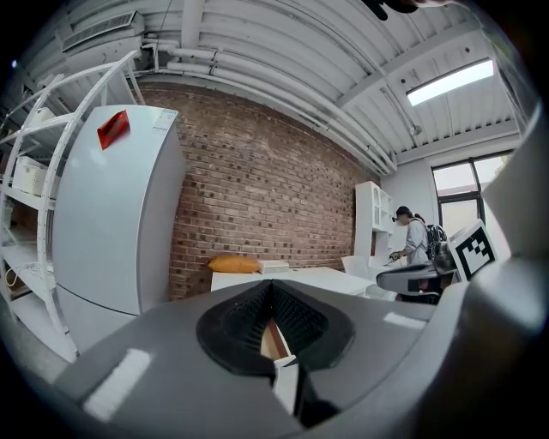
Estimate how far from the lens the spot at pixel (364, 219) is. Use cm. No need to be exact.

161 centimetres

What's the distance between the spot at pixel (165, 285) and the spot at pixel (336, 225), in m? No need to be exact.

1.89 metres

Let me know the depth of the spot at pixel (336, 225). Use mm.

1636 millimetres

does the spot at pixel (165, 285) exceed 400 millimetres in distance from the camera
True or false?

true

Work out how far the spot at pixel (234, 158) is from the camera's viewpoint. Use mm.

1104 millimetres

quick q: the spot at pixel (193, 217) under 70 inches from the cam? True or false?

true

